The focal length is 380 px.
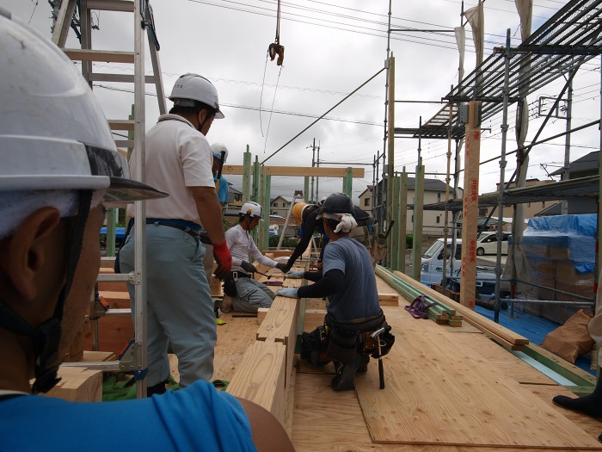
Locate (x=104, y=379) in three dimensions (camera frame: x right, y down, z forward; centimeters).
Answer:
(-138, 108, 269)

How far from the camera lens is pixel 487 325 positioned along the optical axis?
4625mm

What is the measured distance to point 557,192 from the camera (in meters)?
5.93

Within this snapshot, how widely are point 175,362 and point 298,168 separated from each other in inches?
239

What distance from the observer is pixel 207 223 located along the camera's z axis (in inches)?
80.5

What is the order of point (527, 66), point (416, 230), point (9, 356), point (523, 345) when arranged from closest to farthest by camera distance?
point (9, 356) < point (523, 345) < point (527, 66) < point (416, 230)

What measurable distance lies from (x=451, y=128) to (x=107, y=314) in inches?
382

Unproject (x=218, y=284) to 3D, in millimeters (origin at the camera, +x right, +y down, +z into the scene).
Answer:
(-1251, 891, 5832)

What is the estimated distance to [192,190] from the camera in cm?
204

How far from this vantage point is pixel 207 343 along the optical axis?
2029 millimetres

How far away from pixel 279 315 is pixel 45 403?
233 cm

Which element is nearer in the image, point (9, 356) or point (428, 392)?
point (9, 356)

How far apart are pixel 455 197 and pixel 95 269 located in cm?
1026

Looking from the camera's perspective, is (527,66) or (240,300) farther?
(527,66)

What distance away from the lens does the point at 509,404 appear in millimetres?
2764

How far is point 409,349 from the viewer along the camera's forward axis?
3861 millimetres

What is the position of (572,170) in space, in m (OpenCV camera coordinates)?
(9.45, -1.92, 13.34)

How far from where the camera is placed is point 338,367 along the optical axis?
315 cm

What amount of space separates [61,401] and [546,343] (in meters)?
6.35

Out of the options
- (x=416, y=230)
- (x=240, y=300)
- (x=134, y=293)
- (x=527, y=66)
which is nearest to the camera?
(x=134, y=293)

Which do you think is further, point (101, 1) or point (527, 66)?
point (527, 66)

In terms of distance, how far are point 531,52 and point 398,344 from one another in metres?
4.63

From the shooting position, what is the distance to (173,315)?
2.04m
